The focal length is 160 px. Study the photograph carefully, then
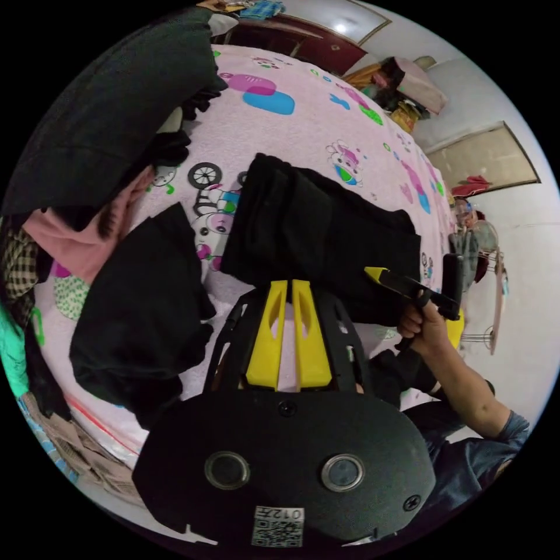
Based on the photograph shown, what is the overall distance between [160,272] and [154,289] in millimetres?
23

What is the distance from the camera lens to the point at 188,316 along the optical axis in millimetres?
202

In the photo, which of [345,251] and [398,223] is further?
[398,223]

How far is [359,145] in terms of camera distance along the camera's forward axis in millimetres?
390

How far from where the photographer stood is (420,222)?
533 mm

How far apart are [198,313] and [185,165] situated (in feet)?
0.881

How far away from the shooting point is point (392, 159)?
46.9cm

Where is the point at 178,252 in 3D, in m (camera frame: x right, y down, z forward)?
(-0.147, -0.042, 0.200)

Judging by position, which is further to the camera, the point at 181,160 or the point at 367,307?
the point at 367,307

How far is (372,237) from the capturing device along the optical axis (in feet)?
1.170

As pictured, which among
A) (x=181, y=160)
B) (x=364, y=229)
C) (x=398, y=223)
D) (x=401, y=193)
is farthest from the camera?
(x=401, y=193)

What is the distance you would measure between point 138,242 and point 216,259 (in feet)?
0.417

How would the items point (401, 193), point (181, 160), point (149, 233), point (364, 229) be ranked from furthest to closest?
point (401, 193)
point (364, 229)
point (181, 160)
point (149, 233)

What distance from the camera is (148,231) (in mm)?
180

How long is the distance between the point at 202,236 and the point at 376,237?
0.386 m

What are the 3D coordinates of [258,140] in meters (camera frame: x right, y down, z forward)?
(-0.055, -0.309, 0.274)

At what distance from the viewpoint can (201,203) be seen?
24.4 centimetres

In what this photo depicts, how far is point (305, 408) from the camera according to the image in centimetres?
4.7

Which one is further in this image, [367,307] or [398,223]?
[398,223]

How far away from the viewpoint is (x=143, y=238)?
0.176 m

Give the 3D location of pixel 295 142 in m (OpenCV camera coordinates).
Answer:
(0.029, -0.336, 0.306)

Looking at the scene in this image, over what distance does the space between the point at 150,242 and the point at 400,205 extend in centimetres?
70.9
